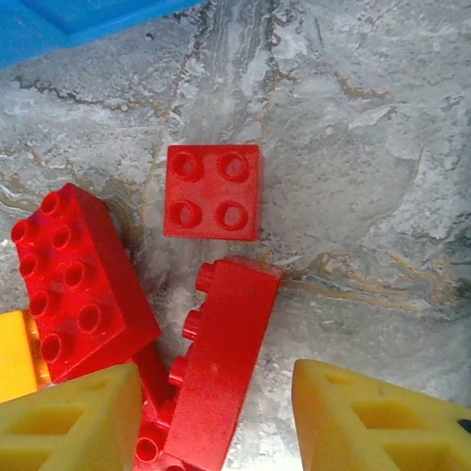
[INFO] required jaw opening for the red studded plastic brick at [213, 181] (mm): 31
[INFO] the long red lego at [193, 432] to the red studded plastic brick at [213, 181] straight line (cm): 8.2
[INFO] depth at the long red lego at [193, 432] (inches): 4.9
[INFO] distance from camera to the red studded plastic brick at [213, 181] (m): 0.127
